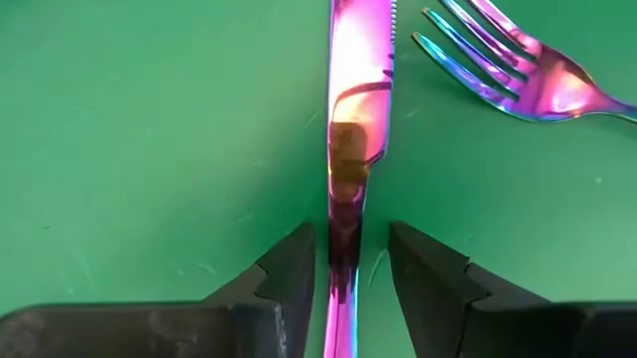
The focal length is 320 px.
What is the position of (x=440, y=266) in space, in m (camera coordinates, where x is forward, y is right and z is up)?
(0.073, 0.027, -0.019)

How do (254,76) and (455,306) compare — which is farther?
(254,76)

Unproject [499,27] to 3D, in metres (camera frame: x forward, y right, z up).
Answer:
(0.094, 0.052, 0.046)

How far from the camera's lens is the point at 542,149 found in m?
0.100

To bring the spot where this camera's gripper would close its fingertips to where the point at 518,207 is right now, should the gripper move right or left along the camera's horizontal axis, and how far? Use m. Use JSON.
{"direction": "right", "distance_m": 0.053}

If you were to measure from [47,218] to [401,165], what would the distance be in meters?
0.113

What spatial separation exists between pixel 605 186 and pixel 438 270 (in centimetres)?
7.4

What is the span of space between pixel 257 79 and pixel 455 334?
8.4 centimetres

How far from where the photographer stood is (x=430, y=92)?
0.322 feet

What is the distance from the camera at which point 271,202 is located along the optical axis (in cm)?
10.2

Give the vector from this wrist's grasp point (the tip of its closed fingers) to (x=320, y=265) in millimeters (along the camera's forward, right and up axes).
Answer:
(-2, -10, -9)

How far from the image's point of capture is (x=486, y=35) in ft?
0.310

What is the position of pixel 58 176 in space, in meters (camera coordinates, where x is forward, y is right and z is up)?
(0.100, -0.082, 0.002)

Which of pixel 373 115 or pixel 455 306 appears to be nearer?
pixel 455 306

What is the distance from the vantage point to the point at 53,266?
0.340ft

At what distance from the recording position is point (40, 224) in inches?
4.00

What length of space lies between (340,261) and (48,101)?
103mm

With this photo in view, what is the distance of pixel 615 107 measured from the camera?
97 millimetres

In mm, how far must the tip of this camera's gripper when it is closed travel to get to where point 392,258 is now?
16

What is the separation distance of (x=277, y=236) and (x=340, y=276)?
0.081 feet

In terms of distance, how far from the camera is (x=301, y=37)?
0.314 ft

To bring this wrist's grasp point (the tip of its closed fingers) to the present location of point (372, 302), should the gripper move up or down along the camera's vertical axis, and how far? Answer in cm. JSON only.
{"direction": "down", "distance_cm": 2.1}

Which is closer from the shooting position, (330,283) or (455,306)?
(455,306)

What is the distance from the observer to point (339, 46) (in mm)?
95

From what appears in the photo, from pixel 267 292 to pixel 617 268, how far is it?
0.383 ft
